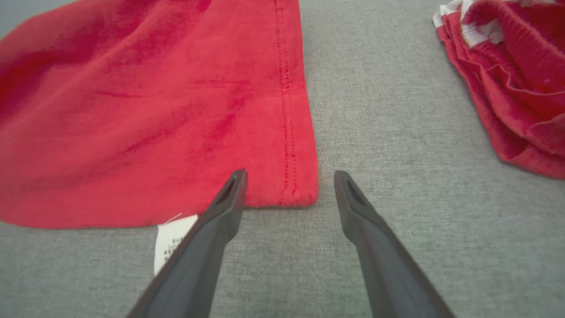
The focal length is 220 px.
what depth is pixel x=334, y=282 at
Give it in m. Pixel x=334, y=282 is at a depth of 0.094 m.
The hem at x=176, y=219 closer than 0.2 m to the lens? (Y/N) Y
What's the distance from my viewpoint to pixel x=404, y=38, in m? Pixel x=404, y=38 sits 0.174 m from the camera.
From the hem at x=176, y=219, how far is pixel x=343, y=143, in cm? The 3D distance between the hem at x=176, y=219 and pixel x=343, y=143 comes to 10.0 cm.
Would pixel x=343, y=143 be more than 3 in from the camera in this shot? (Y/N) Y
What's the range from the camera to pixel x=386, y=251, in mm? Pixel x=386, y=251 appears at a camera distance of 66 mm.
